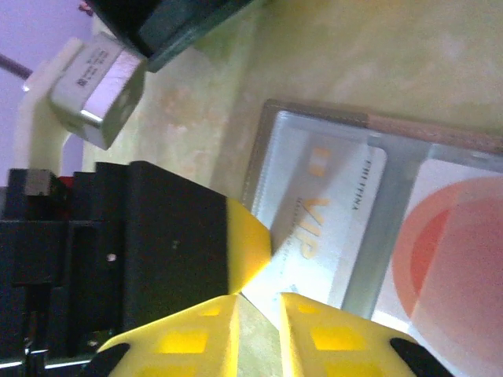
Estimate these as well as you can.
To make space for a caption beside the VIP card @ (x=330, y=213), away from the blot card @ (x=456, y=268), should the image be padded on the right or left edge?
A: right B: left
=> B
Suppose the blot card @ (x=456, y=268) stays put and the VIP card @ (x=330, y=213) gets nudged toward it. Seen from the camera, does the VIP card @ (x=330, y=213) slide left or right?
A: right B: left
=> A
